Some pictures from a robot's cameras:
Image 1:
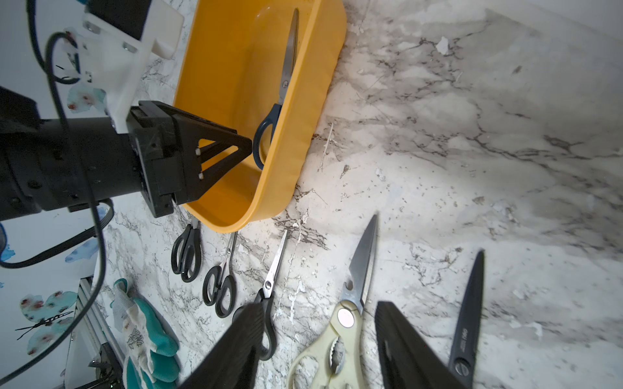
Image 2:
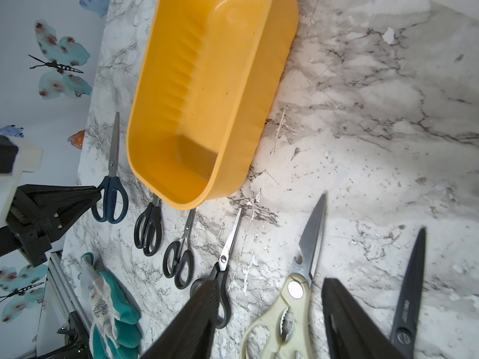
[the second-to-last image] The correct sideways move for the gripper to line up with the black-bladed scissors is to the left.
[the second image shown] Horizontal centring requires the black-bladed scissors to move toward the right.
